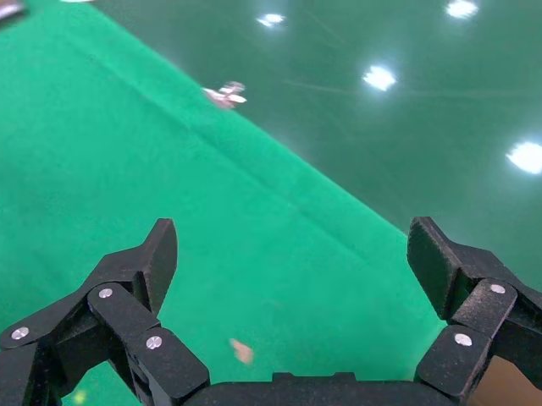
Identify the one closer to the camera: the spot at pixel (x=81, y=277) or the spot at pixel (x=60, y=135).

the spot at pixel (x=81, y=277)

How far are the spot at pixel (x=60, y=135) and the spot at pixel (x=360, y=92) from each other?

57.1cm

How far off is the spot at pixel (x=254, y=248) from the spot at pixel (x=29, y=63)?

70.5cm

